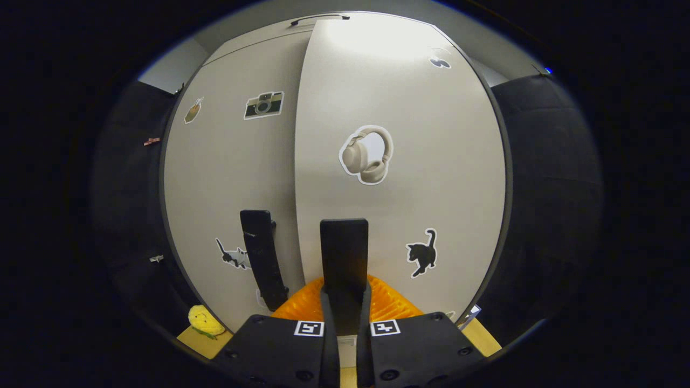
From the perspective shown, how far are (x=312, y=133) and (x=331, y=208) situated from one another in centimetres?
7.2

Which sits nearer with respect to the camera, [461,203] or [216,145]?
[461,203]

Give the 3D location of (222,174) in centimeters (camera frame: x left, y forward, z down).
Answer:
(16.6, 18.8, -3.7)

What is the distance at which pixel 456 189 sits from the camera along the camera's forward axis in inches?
5.78

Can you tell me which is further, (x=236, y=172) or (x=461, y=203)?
(x=236, y=172)

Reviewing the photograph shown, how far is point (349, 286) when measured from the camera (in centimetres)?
11.0

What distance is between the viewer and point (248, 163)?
18.6 centimetres

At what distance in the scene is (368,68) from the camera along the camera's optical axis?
12.4cm

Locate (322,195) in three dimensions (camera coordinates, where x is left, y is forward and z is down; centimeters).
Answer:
(1.9, 13.8, -0.3)

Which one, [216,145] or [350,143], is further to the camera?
[216,145]

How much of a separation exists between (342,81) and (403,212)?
14.7cm

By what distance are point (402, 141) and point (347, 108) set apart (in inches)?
2.24

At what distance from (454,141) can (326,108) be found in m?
0.127

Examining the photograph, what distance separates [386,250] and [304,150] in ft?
0.405

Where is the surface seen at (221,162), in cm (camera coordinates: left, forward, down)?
(17.0, 18.6, -5.5)

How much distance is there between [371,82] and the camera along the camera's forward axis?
12.5cm

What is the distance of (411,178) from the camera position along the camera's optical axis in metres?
0.143

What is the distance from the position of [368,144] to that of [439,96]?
0.103 metres

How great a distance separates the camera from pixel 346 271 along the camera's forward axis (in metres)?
0.111

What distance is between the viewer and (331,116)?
0.129m

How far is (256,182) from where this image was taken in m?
0.187
